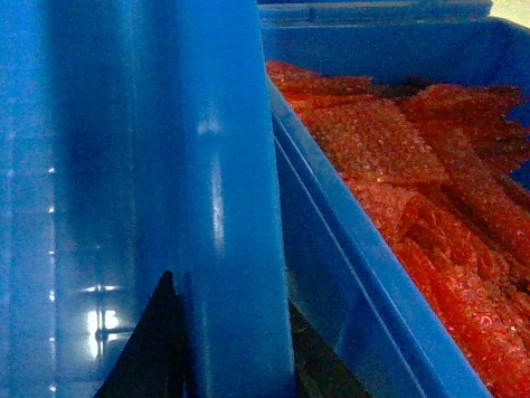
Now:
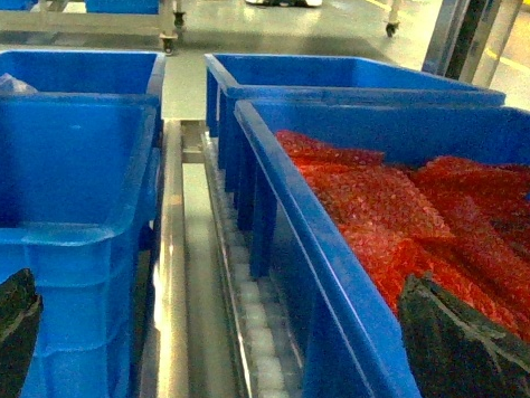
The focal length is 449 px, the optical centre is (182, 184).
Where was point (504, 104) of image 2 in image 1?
[489, 14]
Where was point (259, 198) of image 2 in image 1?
hidden
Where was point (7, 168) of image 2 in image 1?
out of view
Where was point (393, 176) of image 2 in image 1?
[384, 107]
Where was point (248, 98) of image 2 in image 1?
hidden
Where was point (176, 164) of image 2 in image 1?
hidden
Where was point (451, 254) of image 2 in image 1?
[443, 193]
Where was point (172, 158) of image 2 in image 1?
hidden
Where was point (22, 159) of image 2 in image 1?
out of view
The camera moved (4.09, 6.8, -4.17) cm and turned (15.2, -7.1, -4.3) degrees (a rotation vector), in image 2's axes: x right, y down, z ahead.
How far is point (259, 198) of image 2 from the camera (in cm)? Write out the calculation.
In image 1: hidden, so can't triangulate
Depth by eye: about 44.5 cm
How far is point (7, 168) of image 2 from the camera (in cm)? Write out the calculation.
In image 1: out of view, so can't triangulate
Depth by eye: about 54.5 cm
